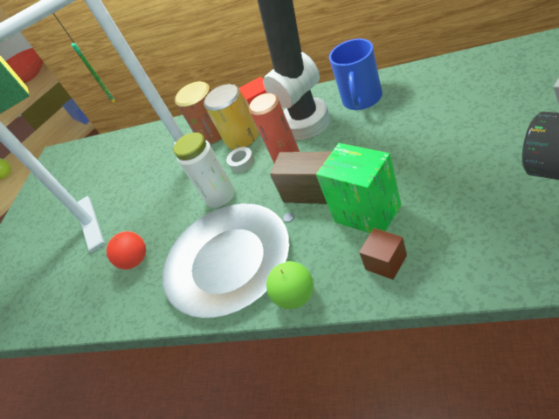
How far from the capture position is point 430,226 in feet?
2.312

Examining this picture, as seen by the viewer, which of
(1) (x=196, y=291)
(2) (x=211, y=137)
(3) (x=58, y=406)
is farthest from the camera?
(3) (x=58, y=406)

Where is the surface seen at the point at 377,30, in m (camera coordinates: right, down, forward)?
(0.234, -0.425, 1.154)

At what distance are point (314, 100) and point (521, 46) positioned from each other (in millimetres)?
391

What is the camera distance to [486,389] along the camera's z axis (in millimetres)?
1300

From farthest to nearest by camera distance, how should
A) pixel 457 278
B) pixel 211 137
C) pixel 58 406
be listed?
pixel 58 406 > pixel 211 137 > pixel 457 278

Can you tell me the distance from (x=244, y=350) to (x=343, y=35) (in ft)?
3.386

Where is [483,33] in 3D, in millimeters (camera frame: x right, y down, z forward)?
(478, -412, 1138)

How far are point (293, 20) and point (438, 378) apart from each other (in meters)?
1.063

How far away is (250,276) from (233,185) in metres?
0.219

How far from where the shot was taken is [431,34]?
3.773 ft

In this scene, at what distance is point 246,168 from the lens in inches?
36.18

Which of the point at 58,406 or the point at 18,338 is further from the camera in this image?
the point at 58,406

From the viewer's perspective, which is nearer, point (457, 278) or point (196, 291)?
point (457, 278)

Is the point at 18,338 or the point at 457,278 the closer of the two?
the point at 457,278

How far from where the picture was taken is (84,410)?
1.668 meters

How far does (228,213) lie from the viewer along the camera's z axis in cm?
84.2

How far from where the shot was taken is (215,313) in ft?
2.330

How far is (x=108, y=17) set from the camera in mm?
764

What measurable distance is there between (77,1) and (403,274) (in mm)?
1007

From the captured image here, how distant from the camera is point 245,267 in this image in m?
0.762

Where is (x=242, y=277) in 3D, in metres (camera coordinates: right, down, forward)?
(-0.057, 0.105, 0.752)

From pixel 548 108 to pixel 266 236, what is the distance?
494mm
